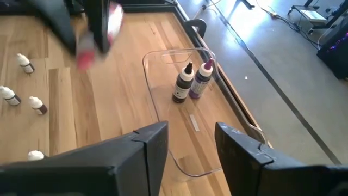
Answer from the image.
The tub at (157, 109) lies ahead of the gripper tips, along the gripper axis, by 28.1 centimetres.
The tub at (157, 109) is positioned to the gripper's left.
